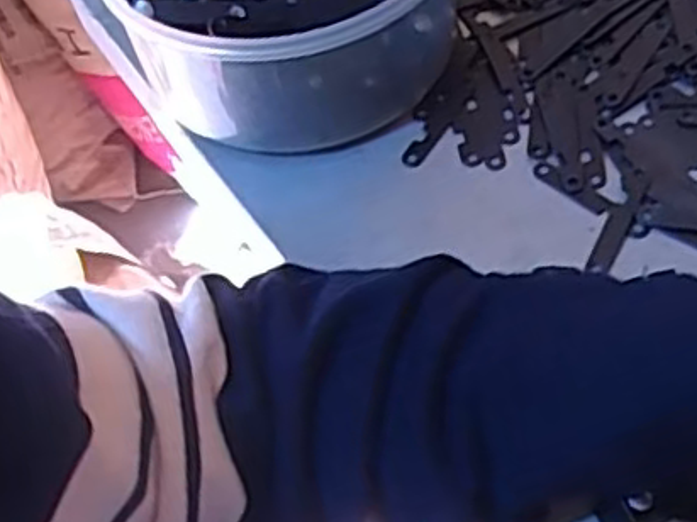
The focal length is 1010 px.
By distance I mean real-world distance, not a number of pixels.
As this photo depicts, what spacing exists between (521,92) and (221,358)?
0.632 ft

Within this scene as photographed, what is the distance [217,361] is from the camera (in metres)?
0.305

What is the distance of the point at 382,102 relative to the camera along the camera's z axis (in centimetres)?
41.7

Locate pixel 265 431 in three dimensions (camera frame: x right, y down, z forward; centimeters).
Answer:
(-2.4, 5.1, 30.4)

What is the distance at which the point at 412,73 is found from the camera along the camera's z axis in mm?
421

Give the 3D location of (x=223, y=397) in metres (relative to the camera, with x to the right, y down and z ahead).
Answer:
(-0.037, 0.040, 0.304)

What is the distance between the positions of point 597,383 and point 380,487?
7.3cm

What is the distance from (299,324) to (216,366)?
2.8 cm

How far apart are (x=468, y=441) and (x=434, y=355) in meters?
0.027

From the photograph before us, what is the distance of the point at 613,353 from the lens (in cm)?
28.4

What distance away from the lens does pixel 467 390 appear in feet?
0.968

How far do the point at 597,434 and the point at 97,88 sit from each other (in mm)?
1268

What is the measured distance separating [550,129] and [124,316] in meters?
0.197

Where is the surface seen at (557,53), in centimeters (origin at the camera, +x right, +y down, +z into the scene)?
(9.1, -9.0, 43.5)

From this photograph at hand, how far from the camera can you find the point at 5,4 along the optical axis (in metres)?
1.407

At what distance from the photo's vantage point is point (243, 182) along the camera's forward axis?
1.379 feet

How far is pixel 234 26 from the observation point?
0.360 metres

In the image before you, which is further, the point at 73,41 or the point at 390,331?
the point at 73,41

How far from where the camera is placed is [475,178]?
0.408 metres
